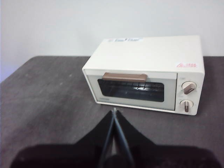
More than 59 cm wide: is that true of the oven at <147, 71>?
A. Yes
B. No
Answer:
B. No
please estimate depth for the oven at <147, 71>
A. 26 cm
B. 45 cm
Answer:
B. 45 cm
